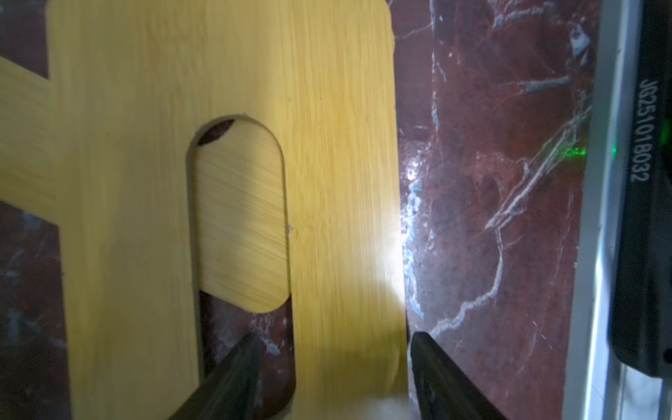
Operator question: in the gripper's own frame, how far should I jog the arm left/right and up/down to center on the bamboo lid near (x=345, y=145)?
0.4 cm to the right, 6.6 cm up

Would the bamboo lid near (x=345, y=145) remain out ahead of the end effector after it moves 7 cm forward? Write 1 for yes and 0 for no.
0

